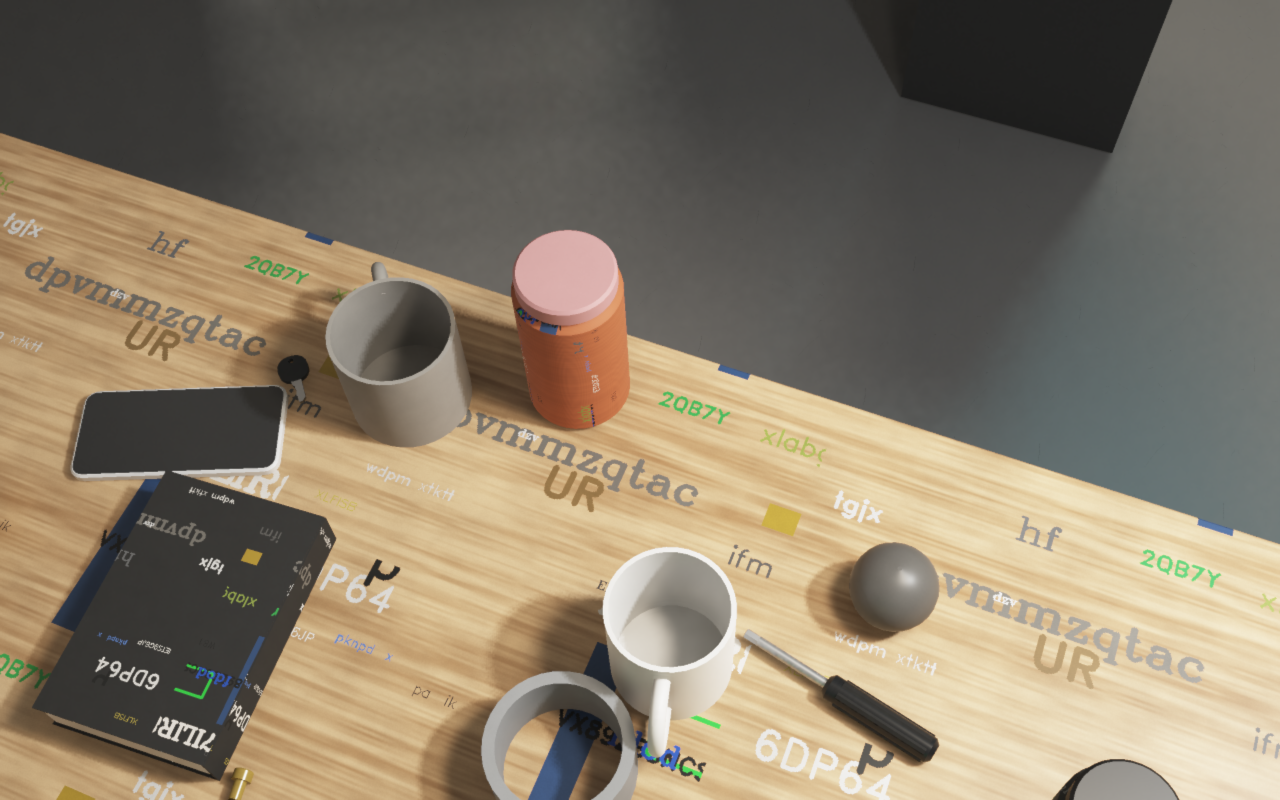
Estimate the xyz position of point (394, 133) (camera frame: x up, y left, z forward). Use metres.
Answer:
(0.426, 0.393, 2.200)

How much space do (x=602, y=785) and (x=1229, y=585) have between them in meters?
0.429

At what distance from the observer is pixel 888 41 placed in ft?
7.451

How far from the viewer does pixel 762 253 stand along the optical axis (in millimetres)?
2055

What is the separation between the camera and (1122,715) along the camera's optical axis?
860mm

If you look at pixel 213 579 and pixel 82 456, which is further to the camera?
pixel 82 456

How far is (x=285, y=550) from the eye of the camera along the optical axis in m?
0.899

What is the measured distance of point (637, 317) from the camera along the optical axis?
2.002m

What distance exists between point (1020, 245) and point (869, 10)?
0.530 m

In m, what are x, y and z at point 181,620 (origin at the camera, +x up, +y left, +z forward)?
(-0.140, 0.292, 0.876)

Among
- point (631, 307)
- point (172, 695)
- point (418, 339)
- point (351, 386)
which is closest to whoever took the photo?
point (172, 695)

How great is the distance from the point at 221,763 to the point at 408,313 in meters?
0.328

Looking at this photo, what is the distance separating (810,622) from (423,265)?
4.236ft

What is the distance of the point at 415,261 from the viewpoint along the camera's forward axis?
6.781ft

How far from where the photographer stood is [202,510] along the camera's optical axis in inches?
36.06

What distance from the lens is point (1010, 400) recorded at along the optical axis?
1.912 metres

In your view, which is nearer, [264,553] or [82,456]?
[264,553]
